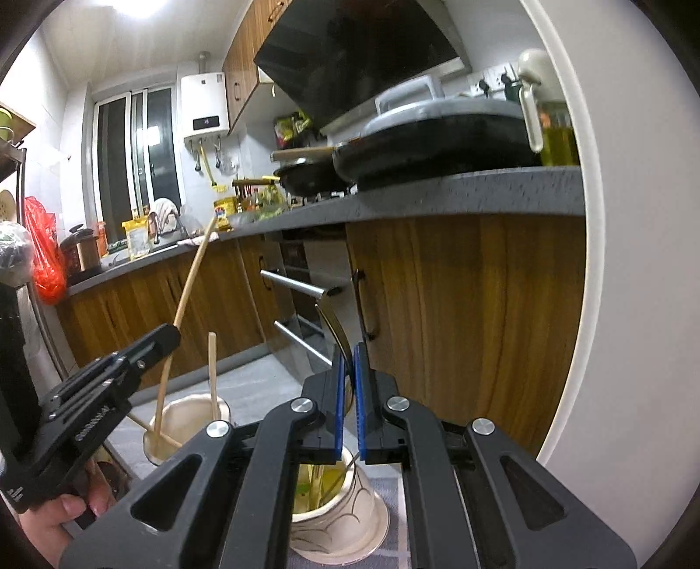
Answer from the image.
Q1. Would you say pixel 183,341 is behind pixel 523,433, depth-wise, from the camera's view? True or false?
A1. True.

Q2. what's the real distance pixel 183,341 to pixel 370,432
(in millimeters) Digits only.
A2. 1529

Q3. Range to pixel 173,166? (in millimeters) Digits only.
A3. 1597

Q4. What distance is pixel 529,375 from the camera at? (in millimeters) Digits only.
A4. 269

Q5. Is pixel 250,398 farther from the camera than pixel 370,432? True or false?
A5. True.

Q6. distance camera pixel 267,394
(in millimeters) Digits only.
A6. 1217

